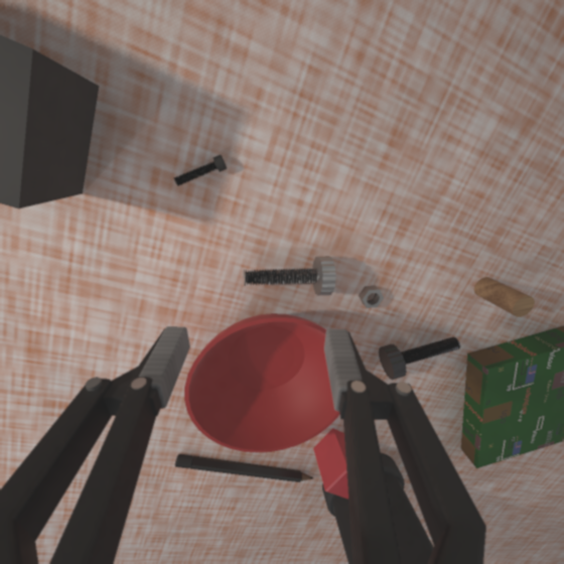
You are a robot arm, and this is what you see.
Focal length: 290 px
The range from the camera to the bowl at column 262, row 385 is 0.26 m.
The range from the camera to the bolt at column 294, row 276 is 0.20 m.
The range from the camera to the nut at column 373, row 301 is 0.24 m.
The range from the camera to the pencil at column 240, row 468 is 0.29 m.
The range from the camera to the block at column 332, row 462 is 0.27 m.
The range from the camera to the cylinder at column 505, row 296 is 0.23 m.
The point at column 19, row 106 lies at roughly 0.11 m from the camera.
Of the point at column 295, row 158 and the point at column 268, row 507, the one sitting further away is the point at column 268, row 507.
